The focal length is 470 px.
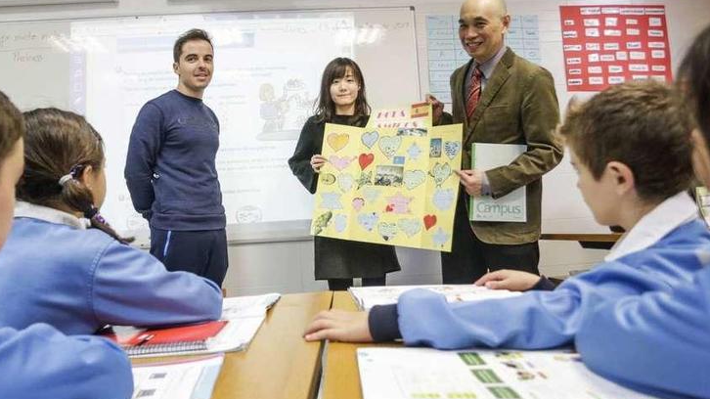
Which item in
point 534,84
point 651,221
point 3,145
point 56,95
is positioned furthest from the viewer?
point 56,95

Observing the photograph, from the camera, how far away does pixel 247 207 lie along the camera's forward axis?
2678 millimetres

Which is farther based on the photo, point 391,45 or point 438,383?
point 391,45

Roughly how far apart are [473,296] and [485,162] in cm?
100

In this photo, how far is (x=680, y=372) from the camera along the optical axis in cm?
47

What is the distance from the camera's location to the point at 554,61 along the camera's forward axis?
9.47 ft

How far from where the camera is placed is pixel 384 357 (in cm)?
65

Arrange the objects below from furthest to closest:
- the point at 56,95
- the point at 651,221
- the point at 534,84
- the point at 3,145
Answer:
1. the point at 56,95
2. the point at 534,84
3. the point at 651,221
4. the point at 3,145

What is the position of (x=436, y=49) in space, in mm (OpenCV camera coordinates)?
(478, -883, 2778)

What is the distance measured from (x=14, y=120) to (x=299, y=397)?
48 cm

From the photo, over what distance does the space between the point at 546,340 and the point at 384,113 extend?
5.07 feet

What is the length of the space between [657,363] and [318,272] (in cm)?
175

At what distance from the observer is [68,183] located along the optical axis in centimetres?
90

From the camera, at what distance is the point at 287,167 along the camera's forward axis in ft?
8.87

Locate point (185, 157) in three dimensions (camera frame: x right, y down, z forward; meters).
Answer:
(-0.76, -0.19, 2.08)

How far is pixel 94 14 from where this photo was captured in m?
2.68

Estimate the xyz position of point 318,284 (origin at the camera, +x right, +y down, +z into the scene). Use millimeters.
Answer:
(-212, 484, 2680)

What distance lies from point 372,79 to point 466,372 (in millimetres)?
2370

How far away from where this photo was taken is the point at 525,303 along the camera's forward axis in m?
0.70

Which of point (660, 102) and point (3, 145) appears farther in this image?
point (660, 102)

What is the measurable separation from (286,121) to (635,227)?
2.18 metres

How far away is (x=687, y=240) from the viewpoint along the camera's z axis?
71 cm

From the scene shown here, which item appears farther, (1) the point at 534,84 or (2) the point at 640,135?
(1) the point at 534,84
